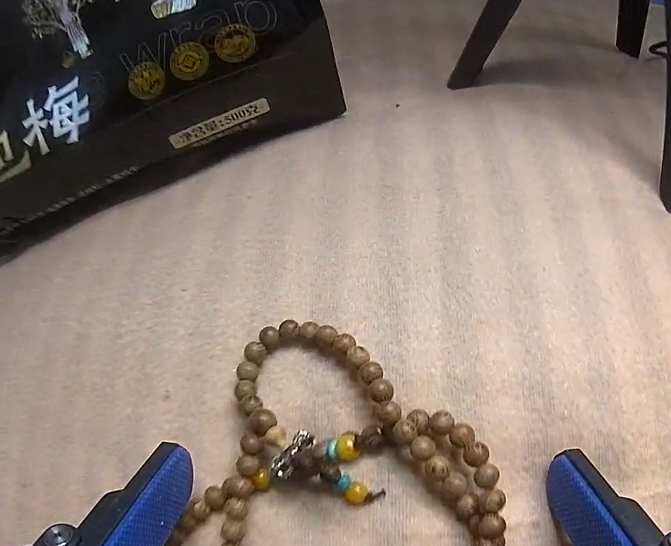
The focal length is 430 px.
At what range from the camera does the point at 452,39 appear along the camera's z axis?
9.16 inches

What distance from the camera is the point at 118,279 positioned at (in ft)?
0.575

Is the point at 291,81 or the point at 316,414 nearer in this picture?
the point at 316,414

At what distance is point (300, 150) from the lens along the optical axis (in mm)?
194

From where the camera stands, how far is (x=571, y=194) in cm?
15.2

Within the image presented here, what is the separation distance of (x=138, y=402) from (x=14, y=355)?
0.093m

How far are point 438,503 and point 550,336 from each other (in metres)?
0.063

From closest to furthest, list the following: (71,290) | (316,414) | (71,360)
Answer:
(316,414) < (71,360) < (71,290)

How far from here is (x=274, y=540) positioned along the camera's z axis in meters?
0.106

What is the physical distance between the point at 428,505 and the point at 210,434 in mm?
72

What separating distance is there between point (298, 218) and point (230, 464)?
0.096m

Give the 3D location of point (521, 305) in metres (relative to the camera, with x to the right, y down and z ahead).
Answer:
(0.060, 0.010, 0.131)

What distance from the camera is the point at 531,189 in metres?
0.157

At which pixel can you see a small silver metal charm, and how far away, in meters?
(296,451), 0.114 meters

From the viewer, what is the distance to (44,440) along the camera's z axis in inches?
5.45

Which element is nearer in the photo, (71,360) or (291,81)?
(71,360)

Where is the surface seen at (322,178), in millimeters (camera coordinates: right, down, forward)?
(-6, -40, 181)

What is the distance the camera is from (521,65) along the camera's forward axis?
20.8 centimetres
